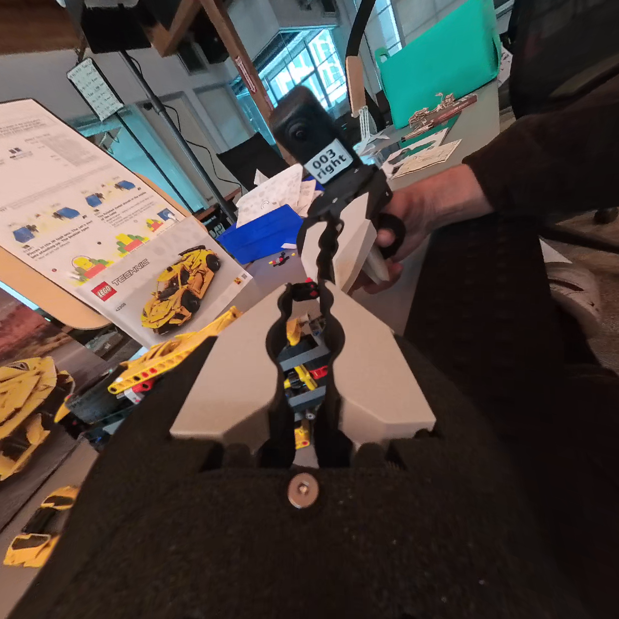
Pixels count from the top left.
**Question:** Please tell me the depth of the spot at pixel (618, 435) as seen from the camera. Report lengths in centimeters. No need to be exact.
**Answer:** Roughly 13 centimeters from the viewpoint.

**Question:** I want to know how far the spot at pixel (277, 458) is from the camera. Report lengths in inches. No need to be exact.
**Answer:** That's 7 inches.

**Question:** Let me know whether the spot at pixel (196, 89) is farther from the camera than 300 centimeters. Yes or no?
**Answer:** Yes.

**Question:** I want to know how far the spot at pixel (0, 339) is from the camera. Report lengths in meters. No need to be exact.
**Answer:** About 0.39 meters from the camera.

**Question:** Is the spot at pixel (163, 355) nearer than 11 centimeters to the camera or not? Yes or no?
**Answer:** No.

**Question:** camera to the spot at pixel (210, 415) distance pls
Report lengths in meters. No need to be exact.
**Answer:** Looks like 0.07 meters.

